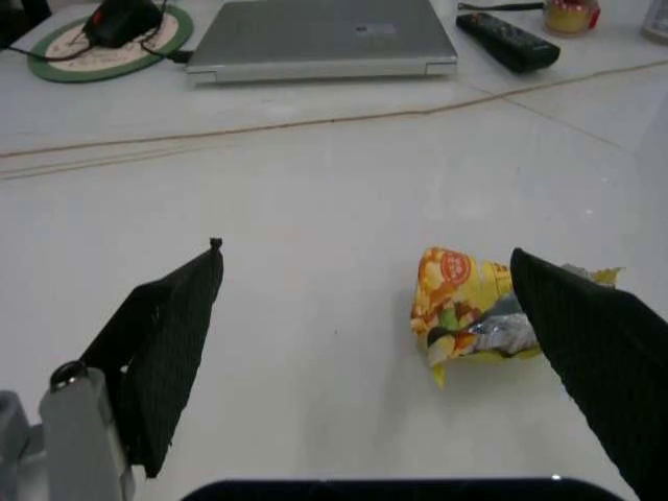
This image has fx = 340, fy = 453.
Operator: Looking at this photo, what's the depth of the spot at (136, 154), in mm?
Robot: I'd estimate 329 millimeters.
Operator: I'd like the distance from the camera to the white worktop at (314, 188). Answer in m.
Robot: Close to 0.29 meters.
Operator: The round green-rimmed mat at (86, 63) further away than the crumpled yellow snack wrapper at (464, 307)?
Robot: yes
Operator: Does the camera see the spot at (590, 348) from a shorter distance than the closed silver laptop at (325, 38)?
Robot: yes
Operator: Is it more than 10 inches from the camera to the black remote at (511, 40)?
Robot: yes
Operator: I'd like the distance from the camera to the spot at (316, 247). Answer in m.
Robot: Its depth is about 0.26 meters.
